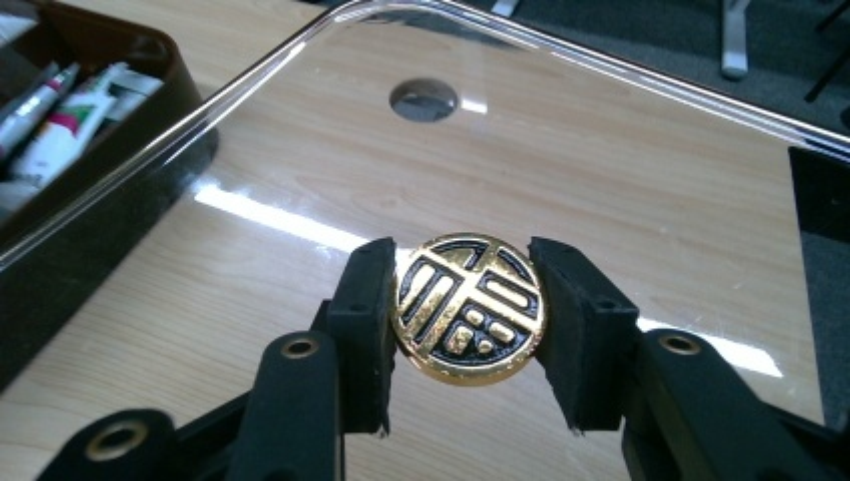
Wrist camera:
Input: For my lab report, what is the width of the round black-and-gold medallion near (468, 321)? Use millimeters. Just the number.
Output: 29
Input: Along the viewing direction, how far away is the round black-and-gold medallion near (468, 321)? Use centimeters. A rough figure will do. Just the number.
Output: 9
